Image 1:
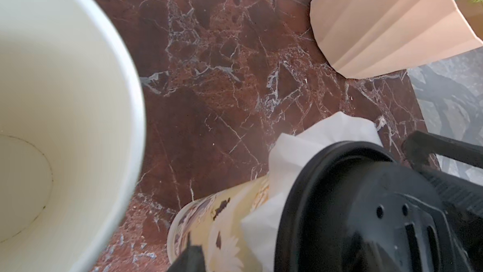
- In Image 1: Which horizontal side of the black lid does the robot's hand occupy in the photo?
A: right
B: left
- B
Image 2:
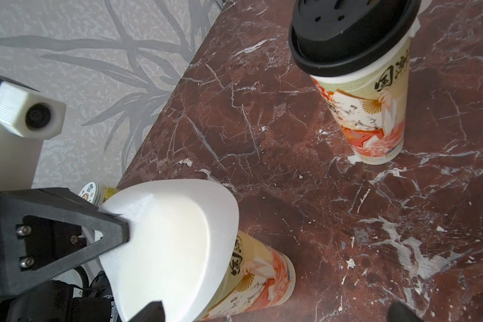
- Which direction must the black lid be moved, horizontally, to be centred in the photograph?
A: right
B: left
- B
